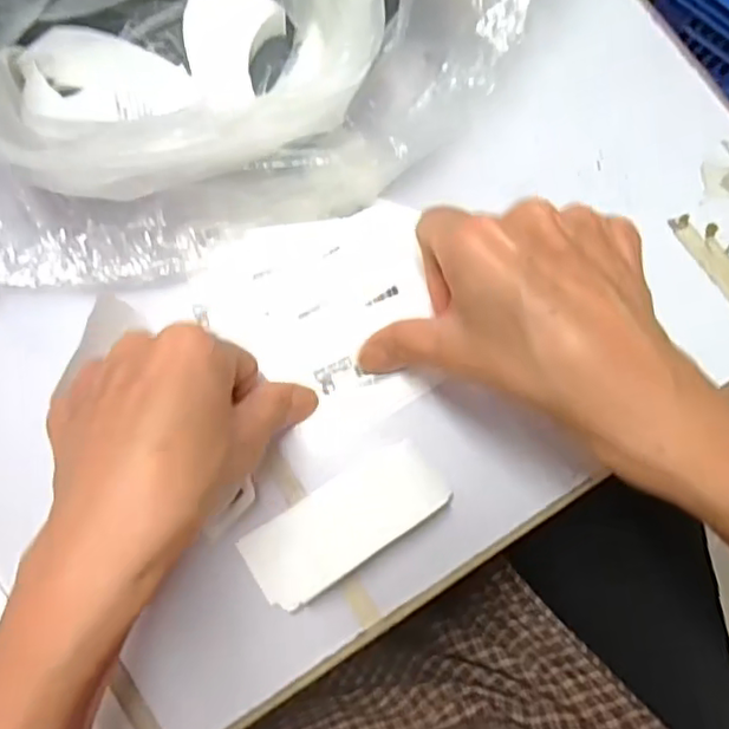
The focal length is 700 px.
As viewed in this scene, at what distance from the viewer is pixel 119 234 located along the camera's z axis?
31.1 centimetres

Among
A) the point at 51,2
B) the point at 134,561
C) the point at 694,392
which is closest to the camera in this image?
the point at 134,561

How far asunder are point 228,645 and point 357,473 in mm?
92

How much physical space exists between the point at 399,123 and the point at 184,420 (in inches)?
7.07

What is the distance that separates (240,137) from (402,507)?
0.552 ft

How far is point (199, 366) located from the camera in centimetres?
25.0

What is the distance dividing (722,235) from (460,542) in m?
0.190

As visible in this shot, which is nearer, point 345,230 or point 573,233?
point 573,233

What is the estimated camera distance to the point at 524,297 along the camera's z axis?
243mm

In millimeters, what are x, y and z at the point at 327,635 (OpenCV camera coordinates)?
(-16, 116, 309)

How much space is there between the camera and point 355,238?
0.315 metres

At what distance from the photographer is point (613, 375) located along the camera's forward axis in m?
0.238

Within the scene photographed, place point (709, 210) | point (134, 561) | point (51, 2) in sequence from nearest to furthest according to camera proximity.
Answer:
point (134, 561) → point (51, 2) → point (709, 210)

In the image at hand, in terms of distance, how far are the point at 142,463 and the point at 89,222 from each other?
0.443 feet

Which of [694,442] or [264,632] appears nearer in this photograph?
[694,442]

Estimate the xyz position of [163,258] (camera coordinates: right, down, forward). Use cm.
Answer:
(-9.2, -4.9, 31.5)

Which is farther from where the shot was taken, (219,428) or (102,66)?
(102,66)

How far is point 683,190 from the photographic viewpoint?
0.341 metres

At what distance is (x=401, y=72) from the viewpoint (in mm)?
344

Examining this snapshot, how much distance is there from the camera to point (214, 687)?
0.999ft

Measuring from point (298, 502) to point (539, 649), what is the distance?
15.7cm

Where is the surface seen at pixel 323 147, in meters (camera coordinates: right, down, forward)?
(-0.020, -0.104, 0.329)

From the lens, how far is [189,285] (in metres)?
0.325
